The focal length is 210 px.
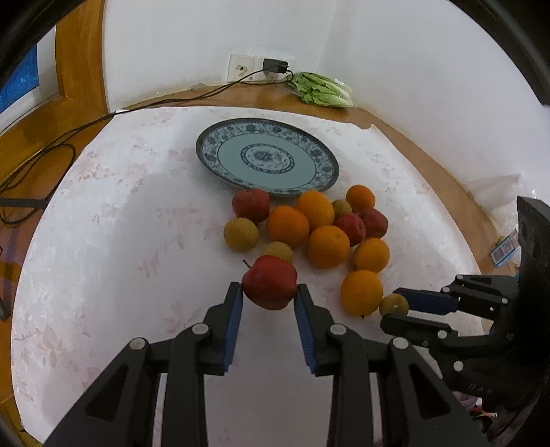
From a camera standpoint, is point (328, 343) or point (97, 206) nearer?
point (328, 343)

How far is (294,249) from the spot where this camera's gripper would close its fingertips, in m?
0.06

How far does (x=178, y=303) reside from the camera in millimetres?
132

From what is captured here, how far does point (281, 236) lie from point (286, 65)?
575mm

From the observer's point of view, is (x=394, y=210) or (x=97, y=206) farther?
(x=394, y=210)

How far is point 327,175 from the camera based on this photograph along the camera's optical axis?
23.8cm

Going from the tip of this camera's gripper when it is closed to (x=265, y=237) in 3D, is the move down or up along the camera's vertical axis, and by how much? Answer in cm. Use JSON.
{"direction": "up", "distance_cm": 3.2}

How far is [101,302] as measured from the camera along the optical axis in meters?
0.12

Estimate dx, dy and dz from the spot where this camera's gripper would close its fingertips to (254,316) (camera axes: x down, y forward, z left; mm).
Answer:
(22, 8, 8)

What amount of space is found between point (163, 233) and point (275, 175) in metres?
0.13

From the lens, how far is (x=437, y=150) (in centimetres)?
49.0

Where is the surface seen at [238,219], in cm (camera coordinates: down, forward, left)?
(-1.1, 15.8, 2.1)

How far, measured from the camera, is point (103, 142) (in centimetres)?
22.9

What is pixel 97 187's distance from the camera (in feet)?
0.58

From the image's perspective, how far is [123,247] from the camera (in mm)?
146

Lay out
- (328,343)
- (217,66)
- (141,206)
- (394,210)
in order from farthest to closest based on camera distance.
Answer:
(217,66) → (394,210) → (141,206) → (328,343)

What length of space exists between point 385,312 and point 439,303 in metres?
0.05

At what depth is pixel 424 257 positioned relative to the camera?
8.24 inches

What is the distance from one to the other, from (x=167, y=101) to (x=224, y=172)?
1.004ft

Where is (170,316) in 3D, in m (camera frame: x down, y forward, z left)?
(0.055, 0.125, 0.065)

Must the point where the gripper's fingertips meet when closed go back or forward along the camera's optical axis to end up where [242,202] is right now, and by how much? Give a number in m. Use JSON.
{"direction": "forward", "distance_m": 0.034}

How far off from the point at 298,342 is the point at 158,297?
103 mm

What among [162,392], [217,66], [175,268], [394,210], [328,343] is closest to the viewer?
[328,343]

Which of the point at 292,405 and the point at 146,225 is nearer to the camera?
the point at 292,405

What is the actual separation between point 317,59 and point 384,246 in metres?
0.82

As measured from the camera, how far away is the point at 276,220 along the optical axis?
160mm

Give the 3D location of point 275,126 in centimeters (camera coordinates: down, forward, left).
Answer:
(-16.6, 29.2, -1.5)
